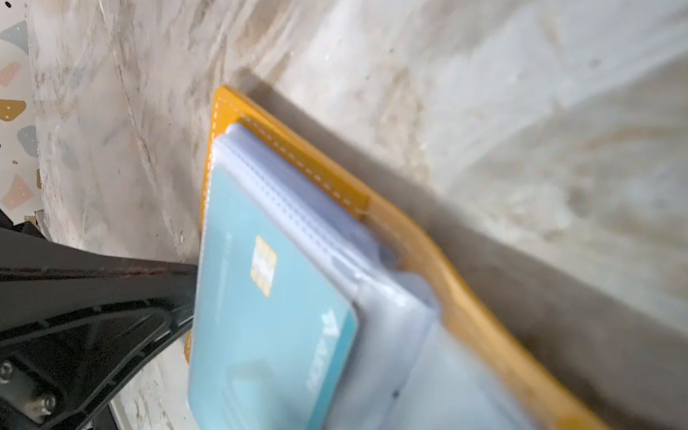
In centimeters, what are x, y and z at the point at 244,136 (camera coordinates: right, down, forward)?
(-2.5, -1.8, 10.4)

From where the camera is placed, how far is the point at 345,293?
0.076 m

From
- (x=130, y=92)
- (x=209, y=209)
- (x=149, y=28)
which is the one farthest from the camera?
(x=130, y=92)

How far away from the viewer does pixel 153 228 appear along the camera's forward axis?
183 millimetres

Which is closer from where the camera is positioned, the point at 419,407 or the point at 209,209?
the point at 419,407

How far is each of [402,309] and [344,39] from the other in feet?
0.165

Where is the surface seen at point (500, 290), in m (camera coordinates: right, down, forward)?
(0.022, 0.011, 0.071)

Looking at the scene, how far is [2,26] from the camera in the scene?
1.425ft

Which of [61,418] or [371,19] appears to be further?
[61,418]

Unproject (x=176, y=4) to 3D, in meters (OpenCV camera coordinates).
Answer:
(-0.057, -0.067, 0.141)

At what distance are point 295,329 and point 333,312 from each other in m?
0.013

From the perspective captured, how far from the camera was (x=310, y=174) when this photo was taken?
9.4 cm

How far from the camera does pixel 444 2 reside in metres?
0.074

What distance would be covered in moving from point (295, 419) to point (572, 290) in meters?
0.056

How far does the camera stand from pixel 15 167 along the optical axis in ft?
1.596

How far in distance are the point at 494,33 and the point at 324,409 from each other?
65mm

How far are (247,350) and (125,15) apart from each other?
15.5 centimetres

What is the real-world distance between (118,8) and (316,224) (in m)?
0.168

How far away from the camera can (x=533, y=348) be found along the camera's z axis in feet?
0.226

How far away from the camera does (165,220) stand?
17.0cm

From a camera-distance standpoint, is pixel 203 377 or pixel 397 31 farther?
pixel 203 377

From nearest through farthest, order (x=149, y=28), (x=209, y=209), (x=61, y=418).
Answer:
(x=209, y=209), (x=61, y=418), (x=149, y=28)

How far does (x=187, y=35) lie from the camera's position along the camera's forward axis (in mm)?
137
